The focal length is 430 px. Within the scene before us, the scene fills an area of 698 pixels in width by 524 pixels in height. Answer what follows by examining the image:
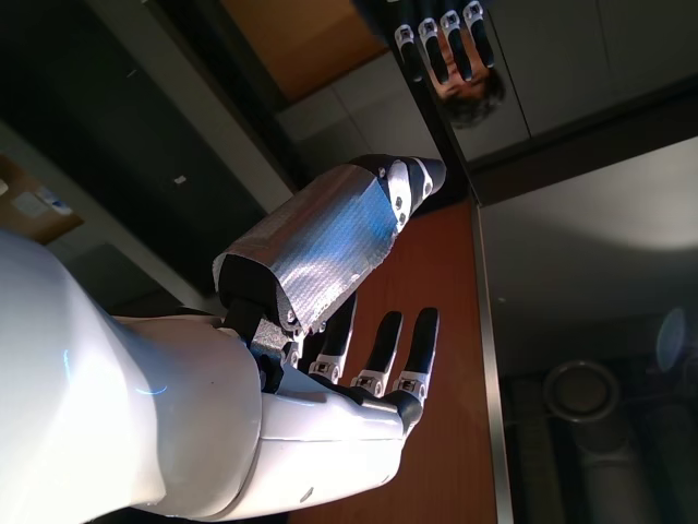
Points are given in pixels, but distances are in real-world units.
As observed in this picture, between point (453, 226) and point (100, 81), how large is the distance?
2371mm

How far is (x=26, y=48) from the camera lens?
7.340 feet

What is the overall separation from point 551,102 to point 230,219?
192.9cm

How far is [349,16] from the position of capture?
200.3 cm

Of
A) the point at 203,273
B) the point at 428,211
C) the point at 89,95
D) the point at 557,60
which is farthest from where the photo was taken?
the point at 203,273

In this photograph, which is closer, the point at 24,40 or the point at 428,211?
the point at 428,211

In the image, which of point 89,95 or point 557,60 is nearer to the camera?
point 557,60

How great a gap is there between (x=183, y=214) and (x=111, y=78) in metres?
0.883

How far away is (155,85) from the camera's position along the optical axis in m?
2.206

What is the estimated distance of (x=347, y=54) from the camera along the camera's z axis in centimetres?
210.8

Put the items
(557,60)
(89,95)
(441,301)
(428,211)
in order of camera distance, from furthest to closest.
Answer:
(89,95), (557,60), (428,211), (441,301)

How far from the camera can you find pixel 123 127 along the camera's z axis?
2.453 m

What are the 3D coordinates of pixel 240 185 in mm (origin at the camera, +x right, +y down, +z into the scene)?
(-670, -477, 2560)

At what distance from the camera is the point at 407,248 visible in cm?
74.8

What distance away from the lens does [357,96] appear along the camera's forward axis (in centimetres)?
211.1

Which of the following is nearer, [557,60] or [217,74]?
[217,74]

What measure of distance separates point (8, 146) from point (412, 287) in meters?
2.916

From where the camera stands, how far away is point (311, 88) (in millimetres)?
2256

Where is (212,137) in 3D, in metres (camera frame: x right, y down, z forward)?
(-0.728, -0.662, 2.214)

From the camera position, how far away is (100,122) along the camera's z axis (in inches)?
96.88

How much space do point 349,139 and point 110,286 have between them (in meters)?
2.790

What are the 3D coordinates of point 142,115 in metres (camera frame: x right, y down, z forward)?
(-1.177, -0.837, 2.380)

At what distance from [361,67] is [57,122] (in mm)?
1872
